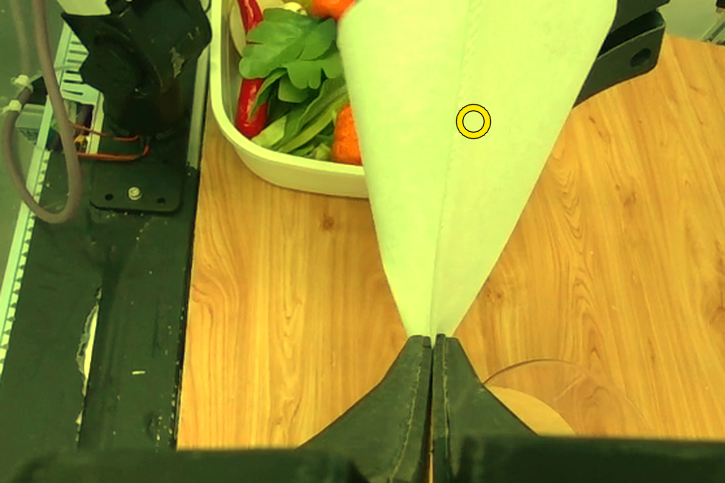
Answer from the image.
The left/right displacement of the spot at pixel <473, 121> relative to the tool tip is 1.7 centimeters right.
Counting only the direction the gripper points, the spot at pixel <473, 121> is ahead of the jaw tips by 5.2 centimeters.
